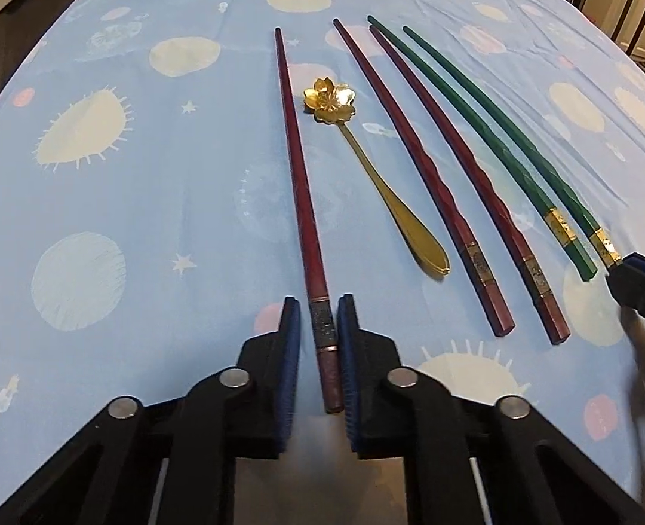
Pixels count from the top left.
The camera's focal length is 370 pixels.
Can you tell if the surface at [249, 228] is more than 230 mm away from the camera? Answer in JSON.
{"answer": false}
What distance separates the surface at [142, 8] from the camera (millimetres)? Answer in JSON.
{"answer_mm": 242}
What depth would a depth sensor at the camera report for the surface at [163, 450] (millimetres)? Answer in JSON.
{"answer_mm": 71}
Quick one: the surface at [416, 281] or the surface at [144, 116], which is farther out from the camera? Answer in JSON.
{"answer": "surface at [144, 116]"}
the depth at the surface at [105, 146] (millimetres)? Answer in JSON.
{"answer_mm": 162}
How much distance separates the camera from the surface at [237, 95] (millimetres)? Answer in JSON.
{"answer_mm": 183}
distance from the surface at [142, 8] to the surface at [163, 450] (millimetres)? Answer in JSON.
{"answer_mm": 341}
